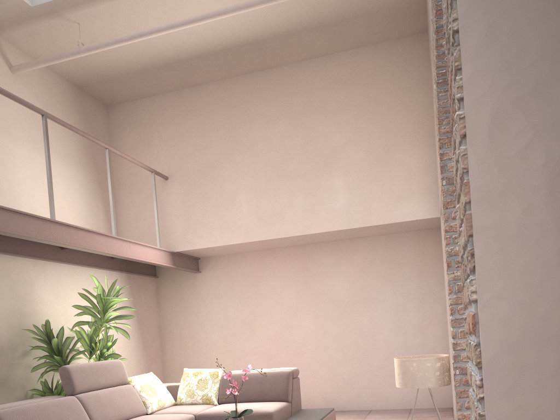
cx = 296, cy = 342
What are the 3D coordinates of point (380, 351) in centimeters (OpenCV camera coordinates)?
(109, 11, 640)

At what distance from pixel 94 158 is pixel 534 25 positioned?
6.24 metres

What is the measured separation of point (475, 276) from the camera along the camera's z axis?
1.16 metres

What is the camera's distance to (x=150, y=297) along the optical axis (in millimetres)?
7078

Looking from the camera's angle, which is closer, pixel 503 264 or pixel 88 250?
pixel 503 264

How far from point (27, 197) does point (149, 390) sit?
94.4 inches

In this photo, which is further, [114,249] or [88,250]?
[114,249]

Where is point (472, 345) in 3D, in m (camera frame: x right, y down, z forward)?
(0.44, 0.01, 1.23)

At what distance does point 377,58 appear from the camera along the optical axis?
5601 millimetres

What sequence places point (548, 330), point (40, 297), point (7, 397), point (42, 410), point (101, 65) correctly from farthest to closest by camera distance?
point (101, 65)
point (40, 297)
point (7, 397)
point (42, 410)
point (548, 330)

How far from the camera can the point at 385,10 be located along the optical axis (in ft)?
16.5

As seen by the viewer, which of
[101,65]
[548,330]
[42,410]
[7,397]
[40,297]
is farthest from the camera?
[101,65]

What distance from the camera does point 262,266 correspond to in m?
6.80

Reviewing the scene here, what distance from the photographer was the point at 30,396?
4.91 m

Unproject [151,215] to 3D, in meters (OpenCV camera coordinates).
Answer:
(-1.89, -1.65, 6.47)

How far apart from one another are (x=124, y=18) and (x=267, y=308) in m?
3.57

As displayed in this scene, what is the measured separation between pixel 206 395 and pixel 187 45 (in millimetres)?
3773

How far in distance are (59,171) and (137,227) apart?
1152mm

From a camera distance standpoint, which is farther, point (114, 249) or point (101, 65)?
point (101, 65)

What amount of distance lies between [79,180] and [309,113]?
2865 millimetres

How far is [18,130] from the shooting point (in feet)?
16.8

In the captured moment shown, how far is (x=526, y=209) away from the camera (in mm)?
1100

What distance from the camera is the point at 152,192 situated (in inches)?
254
